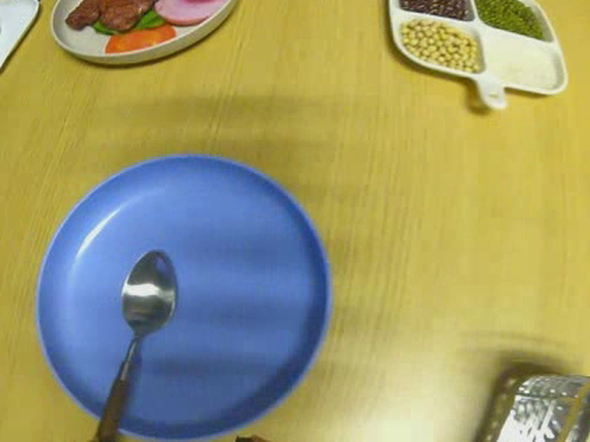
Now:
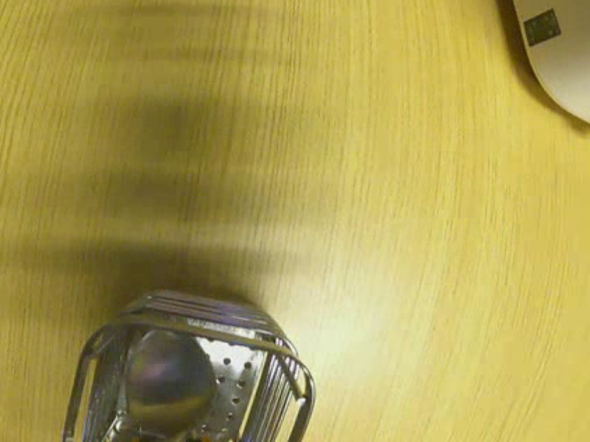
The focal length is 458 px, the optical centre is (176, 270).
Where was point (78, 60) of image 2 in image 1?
[456, 191]
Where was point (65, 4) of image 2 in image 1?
[431, 137]
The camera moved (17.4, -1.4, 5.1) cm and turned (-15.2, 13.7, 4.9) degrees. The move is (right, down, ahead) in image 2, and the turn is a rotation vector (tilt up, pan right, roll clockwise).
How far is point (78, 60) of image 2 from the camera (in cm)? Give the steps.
Match in image 1: (456, 191)
Lens distortion: too large to triangulate
Estimated depth: about 23.1 cm
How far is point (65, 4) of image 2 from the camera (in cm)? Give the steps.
Match in image 1: (431, 137)
Lens distortion: too large to triangulate
Estimated depth: about 23.1 cm
